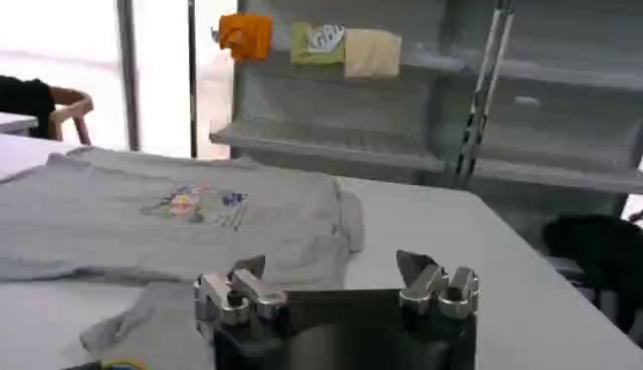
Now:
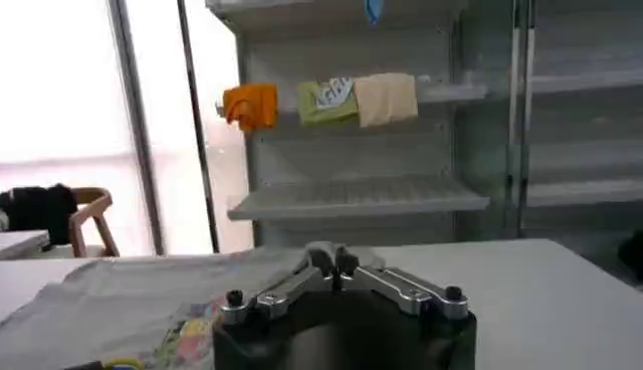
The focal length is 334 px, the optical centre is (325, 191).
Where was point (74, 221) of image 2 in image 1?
[54, 119]
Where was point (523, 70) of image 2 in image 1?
[495, 52]
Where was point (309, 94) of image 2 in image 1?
[302, 35]
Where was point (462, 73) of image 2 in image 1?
[450, 46]
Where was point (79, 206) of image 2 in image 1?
[58, 106]
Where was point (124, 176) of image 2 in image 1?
[108, 84]
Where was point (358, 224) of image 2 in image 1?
[327, 169]
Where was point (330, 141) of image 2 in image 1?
[315, 86]
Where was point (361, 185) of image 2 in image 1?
[336, 133]
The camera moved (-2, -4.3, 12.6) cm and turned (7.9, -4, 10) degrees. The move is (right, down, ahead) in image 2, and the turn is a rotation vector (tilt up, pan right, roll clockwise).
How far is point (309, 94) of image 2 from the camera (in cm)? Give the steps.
In image 1: (302, 35)
Lens distortion: small
Corrected for the turn = (302, 35) rotated by (-7.9, 4, -10) degrees = (304, 92)
Parallax in x = 304 − 309 = -5 px, too small to triangulate
Depth by eye ≈ 109.3 cm
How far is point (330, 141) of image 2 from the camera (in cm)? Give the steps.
In image 1: (315, 86)
Lens distortion: small
Corrected for the turn = (315, 86) rotated by (-7.9, 4, -10) degrees = (325, 136)
Parallax in x = 325 − 330 = -5 px, too small to triangulate
Depth by eye ≈ 148.6 cm
